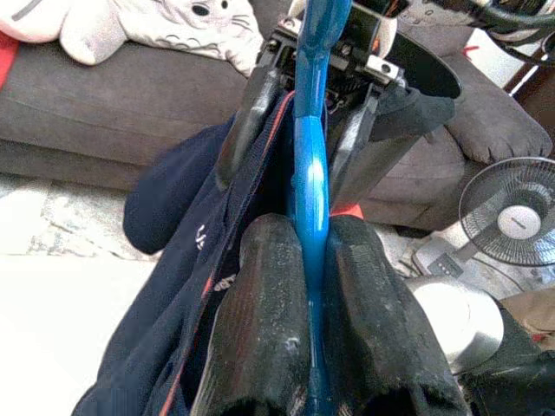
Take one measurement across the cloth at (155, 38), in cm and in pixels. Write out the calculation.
True size ≈ 52.0 cm
Endpoints: (16, 38), (262, 38)
Size in pixels = 262 - 16 = 246 px
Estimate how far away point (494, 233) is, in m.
1.052
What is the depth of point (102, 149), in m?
0.810
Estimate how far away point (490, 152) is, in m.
0.975
